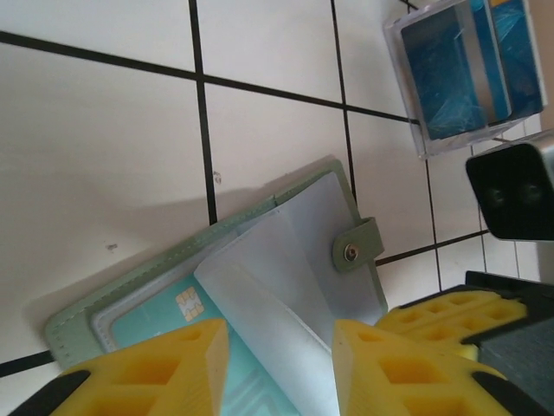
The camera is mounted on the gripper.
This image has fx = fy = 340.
In the pointing direction, the distance still to close between the jaws and the open card holder located at [299, 225] is 88 millimetres.
The left/right gap between the gripper fingers and the open card holder located at [299, 225] measures 10 millimetres to the right.
Centering the tool tip on the credit cards located at [467, 73] calls for a sideways translation of 135 millimetres to the right.
For the arm to point straight at the credit cards located at [467, 73], its up/down shift in the gripper's own frame is 52 millimetres up.
The approach-axis offset between the TCP and the credit cards located at [467, 73] is 192 millimetres.
